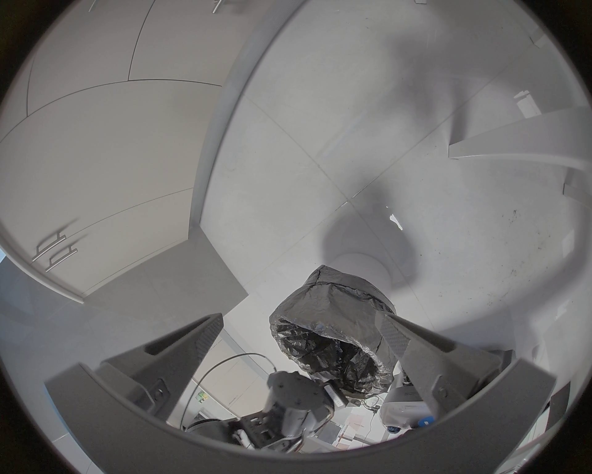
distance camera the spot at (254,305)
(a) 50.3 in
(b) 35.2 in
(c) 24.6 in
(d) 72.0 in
b
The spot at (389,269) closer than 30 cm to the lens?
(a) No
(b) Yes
a
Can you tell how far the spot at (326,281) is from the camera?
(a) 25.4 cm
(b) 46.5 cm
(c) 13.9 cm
a
